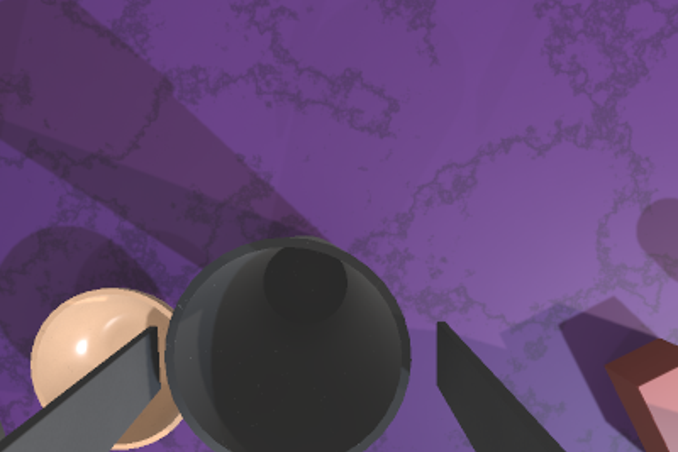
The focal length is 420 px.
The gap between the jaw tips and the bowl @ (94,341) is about 16.1 cm.
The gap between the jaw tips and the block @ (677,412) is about 22.0 cm.
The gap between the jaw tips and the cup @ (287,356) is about 6.4 cm.
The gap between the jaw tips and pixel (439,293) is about 12.8 cm.
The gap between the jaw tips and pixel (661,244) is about 23.1 cm.
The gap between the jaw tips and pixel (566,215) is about 18.6 cm.
